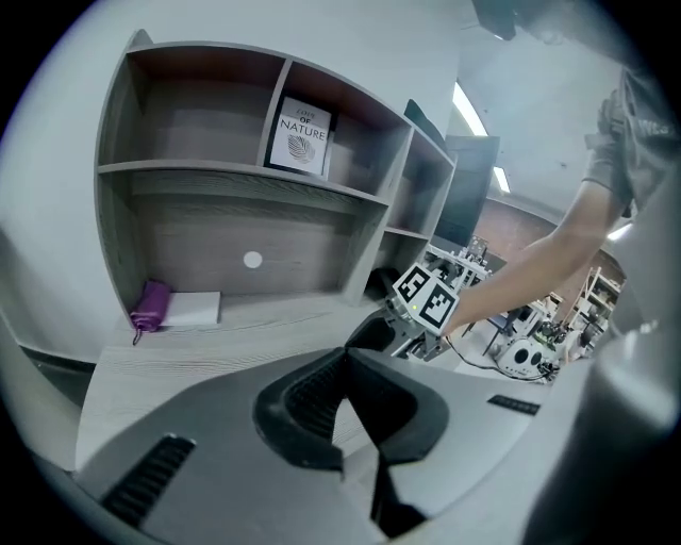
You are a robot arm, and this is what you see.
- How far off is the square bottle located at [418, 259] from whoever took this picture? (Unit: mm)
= No square bottle in this image.
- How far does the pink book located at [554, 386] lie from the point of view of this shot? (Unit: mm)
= No pink book visible.
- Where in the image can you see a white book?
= [194, 309]
